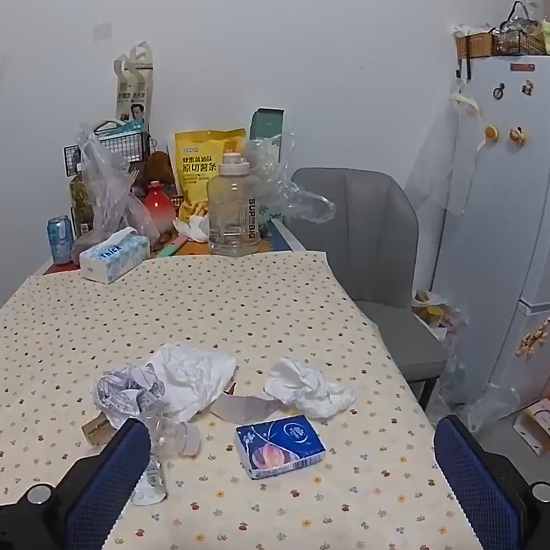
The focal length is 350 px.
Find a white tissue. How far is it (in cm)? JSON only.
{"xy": [291, 382], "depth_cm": 38.2}
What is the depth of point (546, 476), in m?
1.03
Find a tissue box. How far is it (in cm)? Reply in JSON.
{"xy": [285, 444], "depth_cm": 31.9}
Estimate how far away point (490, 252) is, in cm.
112.9
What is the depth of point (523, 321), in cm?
101.8
